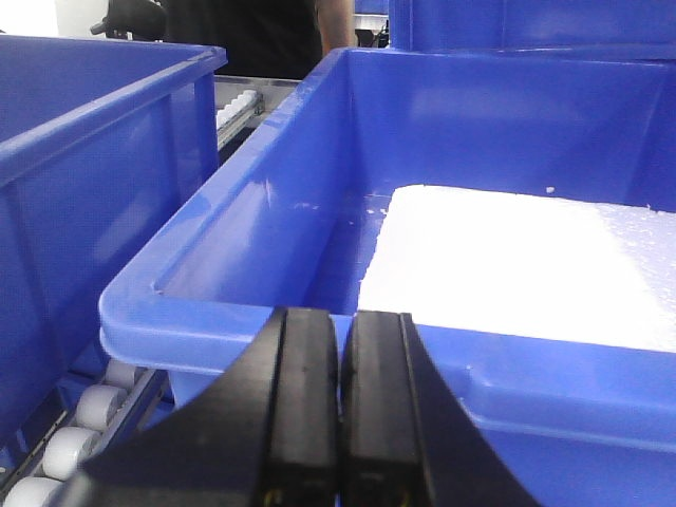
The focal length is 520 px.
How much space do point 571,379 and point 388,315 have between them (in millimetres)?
49

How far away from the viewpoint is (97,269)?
1.263 feet

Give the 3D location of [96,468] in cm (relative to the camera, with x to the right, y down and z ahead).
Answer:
(-2.8, 2.9, 6.3)

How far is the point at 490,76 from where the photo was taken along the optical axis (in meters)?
0.55

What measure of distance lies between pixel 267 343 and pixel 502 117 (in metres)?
0.53

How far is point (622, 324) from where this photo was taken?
0.30 m

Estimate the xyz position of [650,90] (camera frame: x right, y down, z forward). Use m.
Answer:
(0.328, -0.141, 0.530)

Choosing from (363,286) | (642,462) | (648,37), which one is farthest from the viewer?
(648,37)

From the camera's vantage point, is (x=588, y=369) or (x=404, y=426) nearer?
(x=404, y=426)

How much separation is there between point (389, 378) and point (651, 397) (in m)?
0.07

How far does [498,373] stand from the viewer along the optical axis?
119mm

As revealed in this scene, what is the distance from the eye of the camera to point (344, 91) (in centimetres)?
55.3

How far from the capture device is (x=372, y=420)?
0.08 meters

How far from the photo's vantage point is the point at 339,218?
0.56 m

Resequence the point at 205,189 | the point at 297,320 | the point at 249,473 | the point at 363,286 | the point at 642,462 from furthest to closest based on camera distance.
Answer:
the point at 363,286 → the point at 205,189 → the point at 642,462 → the point at 297,320 → the point at 249,473

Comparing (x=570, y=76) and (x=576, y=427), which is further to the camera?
(x=570, y=76)

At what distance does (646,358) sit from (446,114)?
0.47 m

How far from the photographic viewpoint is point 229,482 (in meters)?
0.06

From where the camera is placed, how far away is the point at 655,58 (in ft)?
1.73

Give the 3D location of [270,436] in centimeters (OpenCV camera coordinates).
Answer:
(-0.8, 3.0, 7.6)

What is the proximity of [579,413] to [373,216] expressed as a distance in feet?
1.49

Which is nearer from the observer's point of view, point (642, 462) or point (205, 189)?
point (642, 462)

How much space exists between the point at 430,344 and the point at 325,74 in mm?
377
